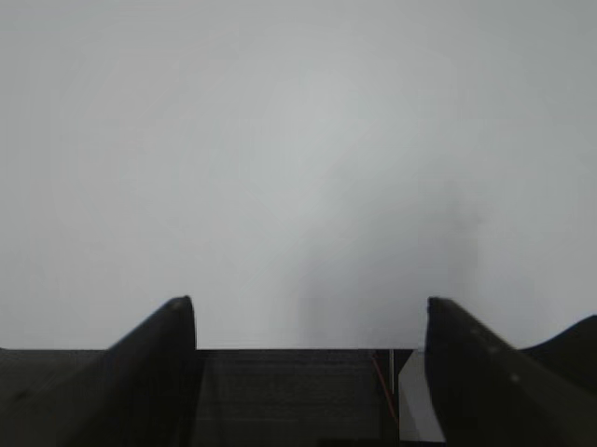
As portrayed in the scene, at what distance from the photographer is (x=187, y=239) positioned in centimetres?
31.4

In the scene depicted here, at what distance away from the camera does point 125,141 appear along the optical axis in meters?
0.32

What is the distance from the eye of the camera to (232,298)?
1.003 feet

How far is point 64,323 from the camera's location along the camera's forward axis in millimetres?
314

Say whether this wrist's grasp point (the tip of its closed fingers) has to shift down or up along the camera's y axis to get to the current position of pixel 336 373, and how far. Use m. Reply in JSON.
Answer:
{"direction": "down", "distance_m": 0.310}

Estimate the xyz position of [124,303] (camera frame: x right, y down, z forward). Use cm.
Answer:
(-12.0, 6.3, 31.3)

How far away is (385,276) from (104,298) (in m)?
0.19

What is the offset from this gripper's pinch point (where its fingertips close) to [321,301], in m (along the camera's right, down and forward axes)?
(0.011, 0.027, 0.180)

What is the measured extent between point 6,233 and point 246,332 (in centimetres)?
18.0

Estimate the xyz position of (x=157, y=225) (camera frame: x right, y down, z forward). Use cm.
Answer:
(-10.0, 1.0, 31.7)

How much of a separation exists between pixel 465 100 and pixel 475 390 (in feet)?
0.84

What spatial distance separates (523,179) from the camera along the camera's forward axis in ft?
0.98

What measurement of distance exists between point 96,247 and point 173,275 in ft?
0.19

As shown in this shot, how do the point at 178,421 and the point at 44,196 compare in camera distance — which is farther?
the point at 44,196

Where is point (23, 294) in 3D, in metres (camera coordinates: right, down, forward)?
(-0.190, 0.058, 0.317)

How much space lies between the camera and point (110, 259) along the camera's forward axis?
31.6 cm

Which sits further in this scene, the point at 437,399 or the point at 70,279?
the point at 70,279

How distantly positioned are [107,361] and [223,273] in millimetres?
223

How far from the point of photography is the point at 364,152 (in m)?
0.31

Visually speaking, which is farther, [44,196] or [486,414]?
[44,196]

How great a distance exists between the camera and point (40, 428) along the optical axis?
0.07 meters

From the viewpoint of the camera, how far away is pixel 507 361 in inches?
3.36

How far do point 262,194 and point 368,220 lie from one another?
0.240 feet

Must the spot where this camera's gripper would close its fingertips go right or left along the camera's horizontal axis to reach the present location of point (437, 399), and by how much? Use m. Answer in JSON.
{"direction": "right", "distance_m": 0.030}

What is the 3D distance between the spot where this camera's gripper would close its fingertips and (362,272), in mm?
183
